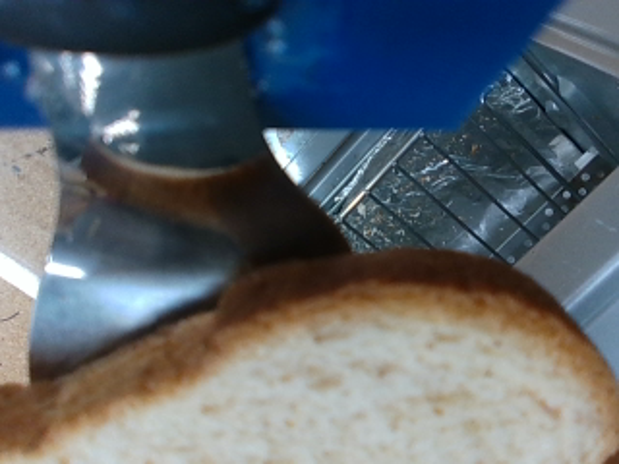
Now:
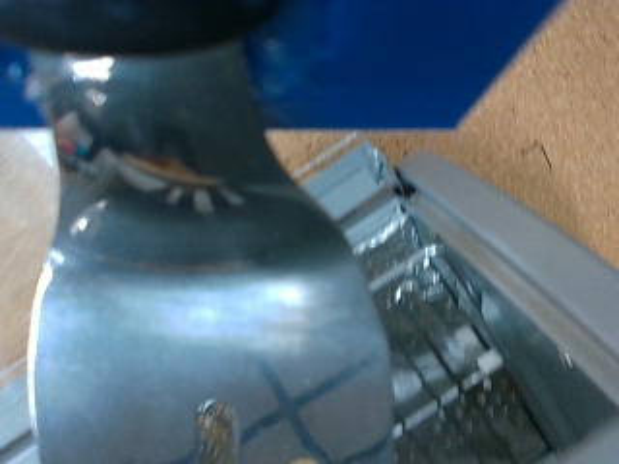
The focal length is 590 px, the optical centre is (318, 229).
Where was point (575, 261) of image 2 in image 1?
out of view
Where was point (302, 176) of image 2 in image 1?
hidden
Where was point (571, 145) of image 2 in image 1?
out of view
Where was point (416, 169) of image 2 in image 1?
out of view
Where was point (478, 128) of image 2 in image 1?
out of view
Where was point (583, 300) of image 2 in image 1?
out of view
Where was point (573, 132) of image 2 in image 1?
out of view
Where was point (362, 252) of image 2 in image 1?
hidden
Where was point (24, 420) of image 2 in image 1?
hidden
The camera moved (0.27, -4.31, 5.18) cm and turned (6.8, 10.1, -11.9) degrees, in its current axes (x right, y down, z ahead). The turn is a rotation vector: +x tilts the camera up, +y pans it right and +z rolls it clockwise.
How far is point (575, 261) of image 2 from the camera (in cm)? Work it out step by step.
Same point in image 1: out of view, so can't triangulate
Depth ≈ 18.0 cm
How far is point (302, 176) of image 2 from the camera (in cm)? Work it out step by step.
Same point in image 1: hidden, so can't triangulate
Depth ≈ 33.4 cm
